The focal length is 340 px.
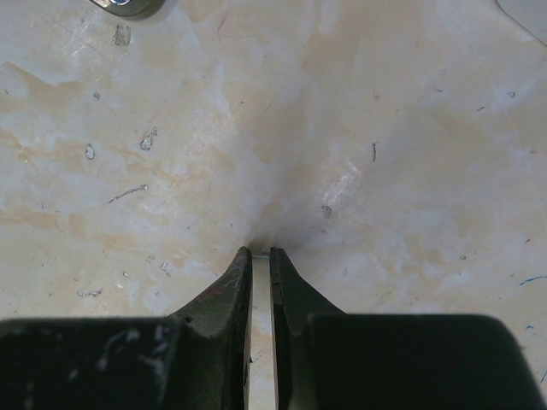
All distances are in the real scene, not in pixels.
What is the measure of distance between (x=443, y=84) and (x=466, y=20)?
0.023m

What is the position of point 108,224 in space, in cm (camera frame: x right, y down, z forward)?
(-7.2, 0.7, 14.7)

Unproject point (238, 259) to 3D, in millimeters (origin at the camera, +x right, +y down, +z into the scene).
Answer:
(-13, 19, 123)

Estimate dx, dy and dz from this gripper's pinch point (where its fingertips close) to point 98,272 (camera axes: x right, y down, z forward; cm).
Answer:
(-7.8, 1.0, 0.6)

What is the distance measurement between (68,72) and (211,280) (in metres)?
0.103

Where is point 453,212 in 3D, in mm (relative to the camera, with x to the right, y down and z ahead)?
(78, 2, 144)

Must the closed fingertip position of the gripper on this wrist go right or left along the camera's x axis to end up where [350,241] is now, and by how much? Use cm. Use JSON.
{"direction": "right", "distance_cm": 3.8}

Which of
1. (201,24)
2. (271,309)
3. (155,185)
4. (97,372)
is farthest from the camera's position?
(155,185)

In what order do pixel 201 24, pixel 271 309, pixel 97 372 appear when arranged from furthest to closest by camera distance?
pixel 201 24 > pixel 271 309 > pixel 97 372

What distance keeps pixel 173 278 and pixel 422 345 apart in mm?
140

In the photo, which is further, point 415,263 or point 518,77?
point 415,263

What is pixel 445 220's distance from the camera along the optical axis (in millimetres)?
146

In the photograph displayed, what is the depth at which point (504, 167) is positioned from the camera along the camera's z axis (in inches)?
5.42

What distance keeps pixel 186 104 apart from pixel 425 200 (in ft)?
0.348

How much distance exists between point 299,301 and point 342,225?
0.068m

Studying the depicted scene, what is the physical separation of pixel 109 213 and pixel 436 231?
14.4 centimetres

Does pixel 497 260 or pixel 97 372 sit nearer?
pixel 97 372

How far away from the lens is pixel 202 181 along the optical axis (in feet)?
0.459

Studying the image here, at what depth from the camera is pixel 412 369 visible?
0.101ft

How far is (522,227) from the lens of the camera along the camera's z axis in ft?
0.482

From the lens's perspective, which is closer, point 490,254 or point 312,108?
point 312,108

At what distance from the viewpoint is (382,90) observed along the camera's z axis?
0.128 metres

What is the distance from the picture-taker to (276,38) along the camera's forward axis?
0.121 meters

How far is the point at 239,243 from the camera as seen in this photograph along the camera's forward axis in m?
0.150

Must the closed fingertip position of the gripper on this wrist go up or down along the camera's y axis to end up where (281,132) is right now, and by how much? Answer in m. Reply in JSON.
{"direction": "up", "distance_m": 0.050}

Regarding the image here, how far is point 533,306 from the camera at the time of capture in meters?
0.161

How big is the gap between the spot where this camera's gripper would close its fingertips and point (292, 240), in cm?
1.4
